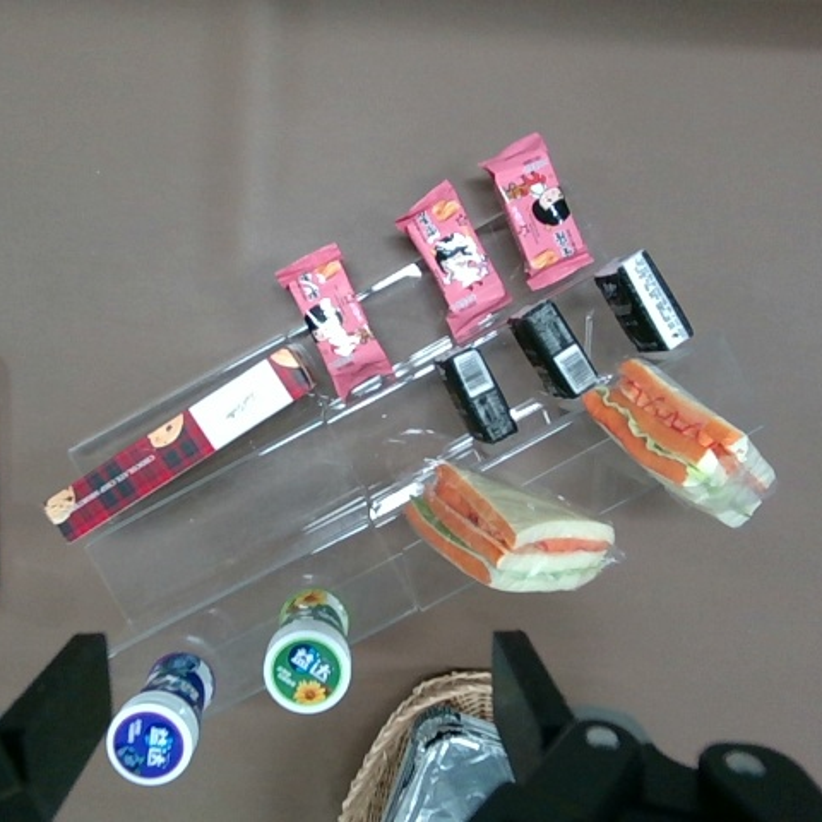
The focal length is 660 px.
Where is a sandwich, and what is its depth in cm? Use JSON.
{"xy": [708, 463], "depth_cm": 37.4}
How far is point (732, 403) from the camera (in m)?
0.622
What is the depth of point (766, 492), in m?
0.460
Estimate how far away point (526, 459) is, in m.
0.625
